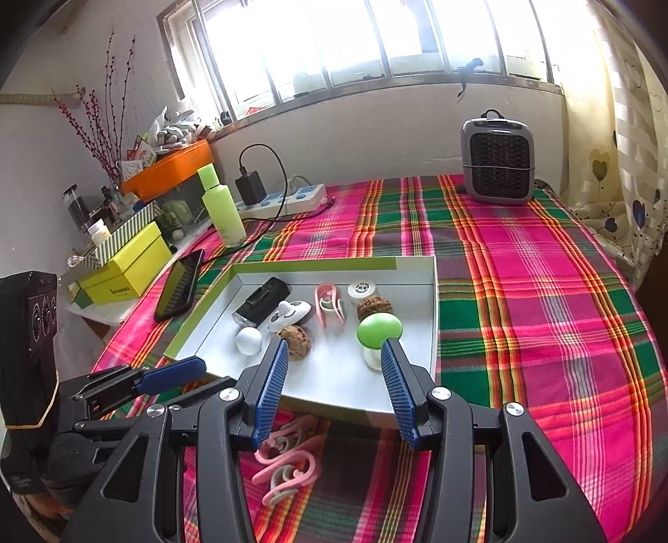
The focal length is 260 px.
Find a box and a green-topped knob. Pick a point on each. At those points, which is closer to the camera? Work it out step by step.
Box: at (130, 270), depth ≈ 39.1 cm
Green-topped knob: at (379, 327), depth ≈ 18.0 cm
Compare the depths: 18.0 < 39.1
Closer: green-topped knob
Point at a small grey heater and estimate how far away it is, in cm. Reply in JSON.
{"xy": [497, 148], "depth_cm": 27.1}
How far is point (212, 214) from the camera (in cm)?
39.7
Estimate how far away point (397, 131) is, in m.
0.499
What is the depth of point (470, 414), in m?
0.064
